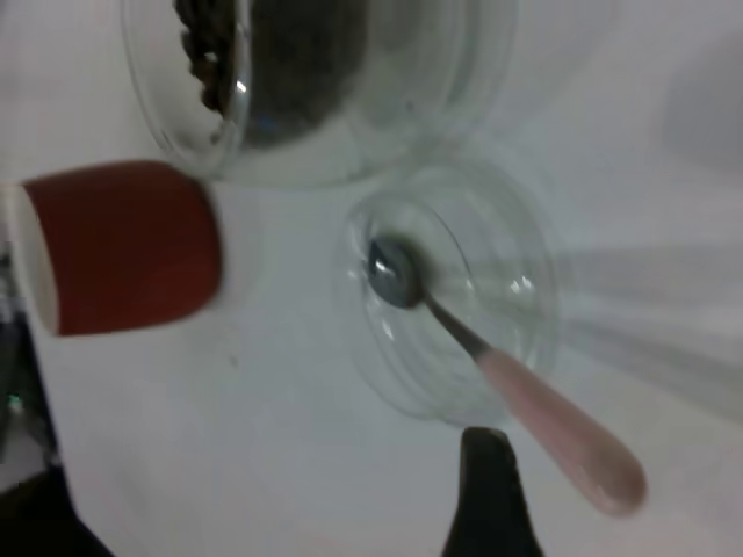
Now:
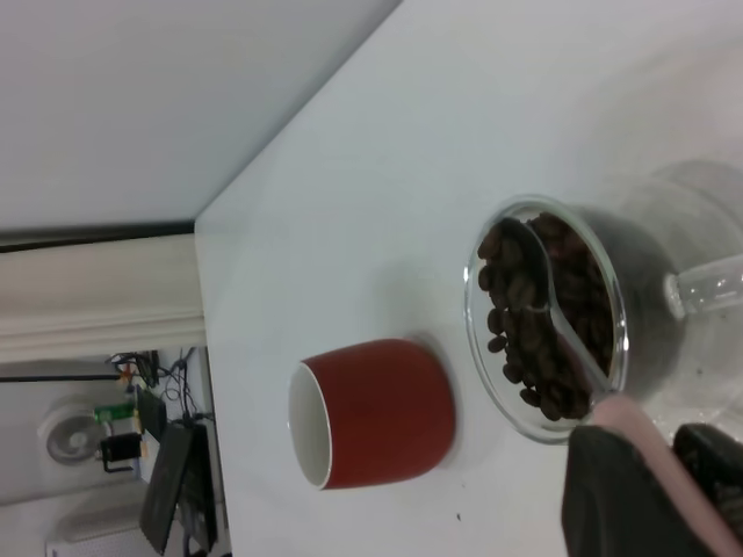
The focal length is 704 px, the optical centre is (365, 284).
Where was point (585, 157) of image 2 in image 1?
out of view
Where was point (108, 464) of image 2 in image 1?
out of view
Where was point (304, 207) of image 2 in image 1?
[62, 32]
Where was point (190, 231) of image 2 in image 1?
out of view
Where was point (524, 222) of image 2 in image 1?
out of view
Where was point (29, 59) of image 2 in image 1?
out of view
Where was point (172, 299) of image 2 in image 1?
out of view
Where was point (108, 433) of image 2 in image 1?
out of view
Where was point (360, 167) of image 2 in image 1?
out of view
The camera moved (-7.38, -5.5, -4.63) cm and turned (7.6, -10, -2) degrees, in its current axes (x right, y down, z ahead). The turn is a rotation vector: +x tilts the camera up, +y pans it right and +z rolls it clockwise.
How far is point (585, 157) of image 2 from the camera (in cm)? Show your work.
Match in image 1: out of view, so can't triangulate
Depth ~ 33.4 cm
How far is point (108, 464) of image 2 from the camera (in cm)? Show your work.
Match in image 1: out of view, so can't triangulate
Depth ~ 290.9 cm
